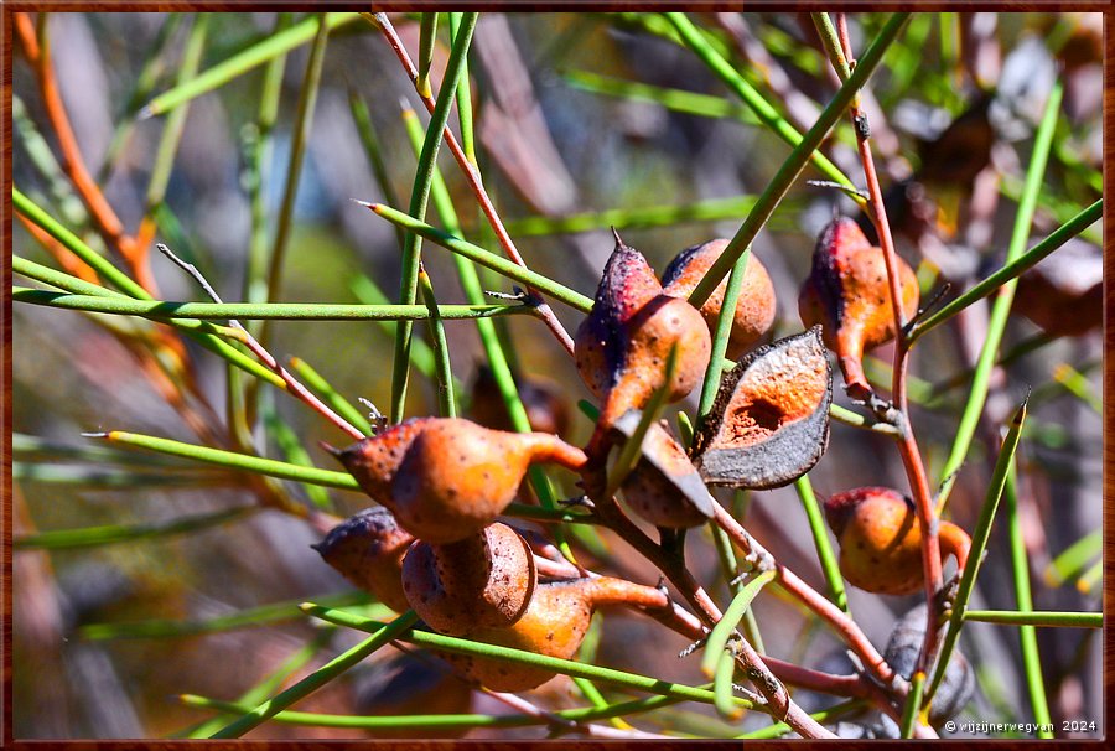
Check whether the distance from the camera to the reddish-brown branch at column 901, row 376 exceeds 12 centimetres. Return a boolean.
true
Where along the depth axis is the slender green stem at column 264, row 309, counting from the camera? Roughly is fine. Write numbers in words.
seventeen centimetres
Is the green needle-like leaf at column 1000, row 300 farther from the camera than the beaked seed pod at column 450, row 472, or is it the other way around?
the green needle-like leaf
